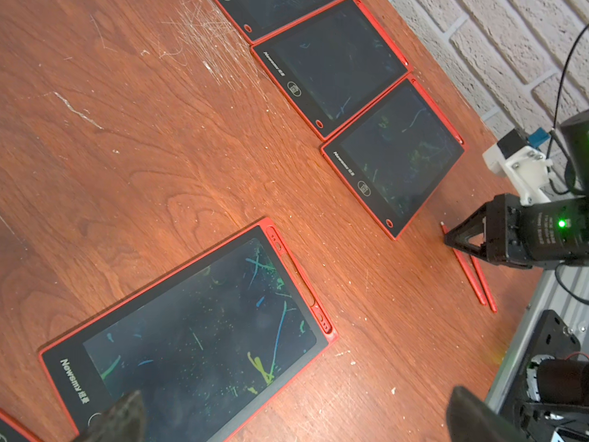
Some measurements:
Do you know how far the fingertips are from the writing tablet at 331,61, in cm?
Around 41.9 cm

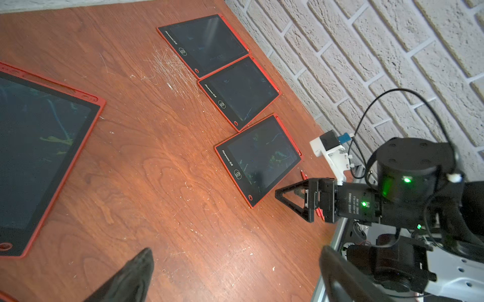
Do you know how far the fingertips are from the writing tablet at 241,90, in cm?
Around 39.7 cm

